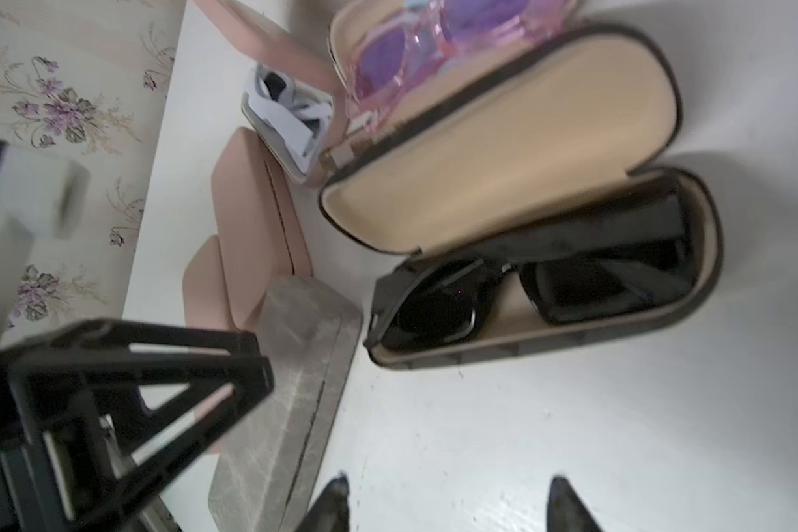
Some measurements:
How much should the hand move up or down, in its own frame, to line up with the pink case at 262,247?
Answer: Down by 1.9 in.
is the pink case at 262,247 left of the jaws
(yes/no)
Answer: Yes.
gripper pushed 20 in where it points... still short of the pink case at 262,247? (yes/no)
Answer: No.
